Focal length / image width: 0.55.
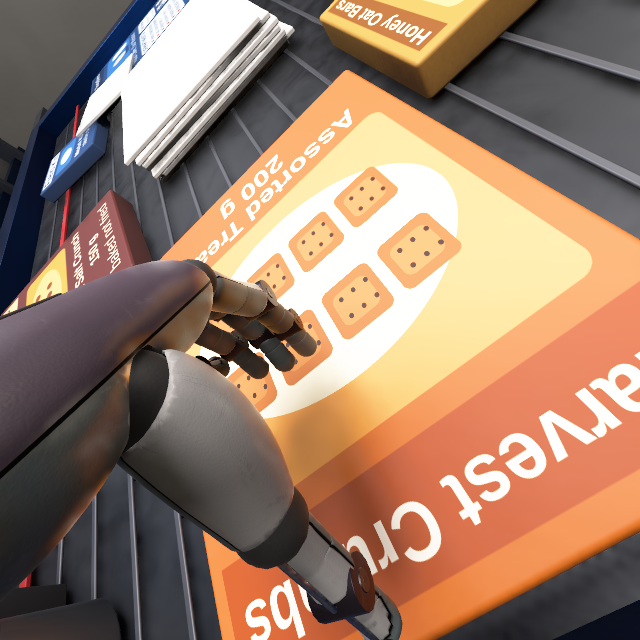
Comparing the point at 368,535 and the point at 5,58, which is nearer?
the point at 368,535

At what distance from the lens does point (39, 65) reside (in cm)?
239.5

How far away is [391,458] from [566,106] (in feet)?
1.059

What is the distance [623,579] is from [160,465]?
0.794 ft

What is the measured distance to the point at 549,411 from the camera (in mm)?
185

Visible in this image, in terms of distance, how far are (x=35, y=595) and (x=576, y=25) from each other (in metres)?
0.769

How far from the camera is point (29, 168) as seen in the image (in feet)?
4.280

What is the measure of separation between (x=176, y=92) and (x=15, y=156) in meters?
2.083

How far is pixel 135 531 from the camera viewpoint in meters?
0.388

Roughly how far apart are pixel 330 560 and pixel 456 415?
0.406 ft

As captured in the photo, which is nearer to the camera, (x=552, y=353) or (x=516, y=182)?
(x=552, y=353)

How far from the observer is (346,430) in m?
0.242

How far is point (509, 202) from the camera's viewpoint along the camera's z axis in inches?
9.47

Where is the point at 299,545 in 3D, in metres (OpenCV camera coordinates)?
(-0.006, 0.061, 0.099)

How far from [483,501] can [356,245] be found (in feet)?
0.653

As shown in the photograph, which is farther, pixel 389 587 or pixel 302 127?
pixel 302 127

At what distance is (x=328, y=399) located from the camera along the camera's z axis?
0.849ft

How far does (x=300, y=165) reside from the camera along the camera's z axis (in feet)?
1.280

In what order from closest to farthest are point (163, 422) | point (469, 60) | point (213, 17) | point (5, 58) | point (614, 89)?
point (163, 422) < point (614, 89) < point (469, 60) < point (213, 17) < point (5, 58)

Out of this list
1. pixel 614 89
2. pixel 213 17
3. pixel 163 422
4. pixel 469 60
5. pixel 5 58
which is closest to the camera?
pixel 163 422

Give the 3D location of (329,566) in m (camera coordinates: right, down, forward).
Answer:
(0.003, 0.074, 0.110)

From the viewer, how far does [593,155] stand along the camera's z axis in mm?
273

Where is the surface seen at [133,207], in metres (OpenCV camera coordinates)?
(-0.394, -0.237, 0.773)
